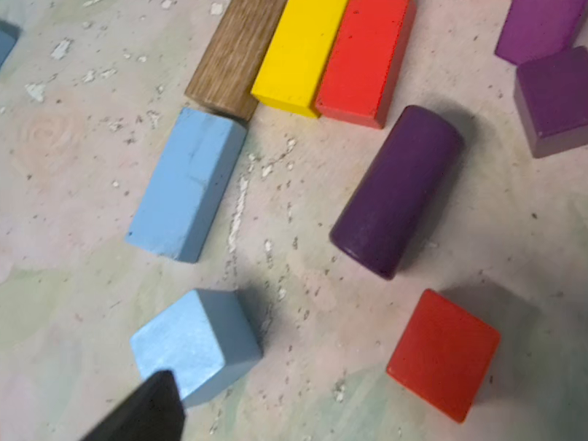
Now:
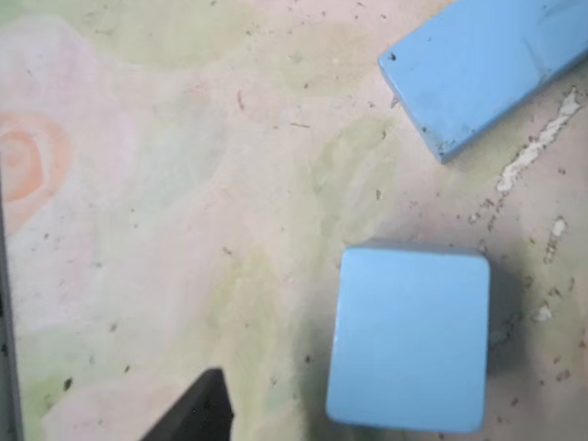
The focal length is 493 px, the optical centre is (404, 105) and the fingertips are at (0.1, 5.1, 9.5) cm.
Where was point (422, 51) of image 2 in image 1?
[143, 219]
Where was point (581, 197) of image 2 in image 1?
[270, 222]
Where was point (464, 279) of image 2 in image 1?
[190, 304]
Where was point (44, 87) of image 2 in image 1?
out of view
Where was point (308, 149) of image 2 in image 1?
[126, 312]
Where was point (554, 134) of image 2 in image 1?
[243, 203]
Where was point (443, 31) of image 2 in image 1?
[148, 202]
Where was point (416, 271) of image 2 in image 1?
[167, 319]
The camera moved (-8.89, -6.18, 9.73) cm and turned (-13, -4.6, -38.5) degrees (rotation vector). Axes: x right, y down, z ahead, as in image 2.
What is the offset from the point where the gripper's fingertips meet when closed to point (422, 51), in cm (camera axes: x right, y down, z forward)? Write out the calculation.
Match in image 1: (143, 219)
Lens distortion: small
With the camera's turn undone = (143, 219) rotated by (13, 4.6, 38.5) degrees = (209, -57)
Parallax in x = 209 - 422 = -213 px
Pixels from centre = 209 - 404 = -195 px
Depth = (focal length * move right - pixels from centre * move ahead) / parallax = (493 * (-8.89) - (-195) * 9.73) / (-213) = (-4382.77 - (-1897.35)) / (-213) = -2485.42 / (-213) = 11.7 cm
Right of the camera = (x - centre x) * depth / focal length = (422 - 404) * 11.7 / 493 = 0.4 cm
Down from the camera = (y - centre y) * depth / focal length = (51 - 105) * 11.7 / 493 = -1.3 cm
From the fingertips = (right, down, depth) - fingertips = (0.4, -1.3, 11.7) - (0.1, 5.1, 9.5) = (0.3, -6.4, 2.2) cm
Would the fingertips close on that exact spot? no
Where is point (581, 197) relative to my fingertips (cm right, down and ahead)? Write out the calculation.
Match in image 1: (270, 222)
Lens distortion: small
With the camera's turn undone = (270, 222) rotated by (13, 4.6, 38.5) degrees = (303, 22)
Parallax in x = 303 - 581 = -278 px
Pixels from centre = 303 - 404 = -101 px
Depth = (focal length * move right - pixels from centre * move ahead) / parallax = (493 * (-8.89) - (-101) * 9.73) / (-278) = (-4382.77 - (-982.73)) / (-278) = -3400.04 / (-278) = 12.2 cm
Right of the camera ~ 4.4 cm
Down from the camera ~ 2.1 cm
From the fingertips = (right, down, depth) - fingertips = (4.4, 2.1, 12.2) - (0.1, 5.1, 9.5) = (4.3, -3.0, 2.7) cm
Would the fingertips close on that exact spot? no
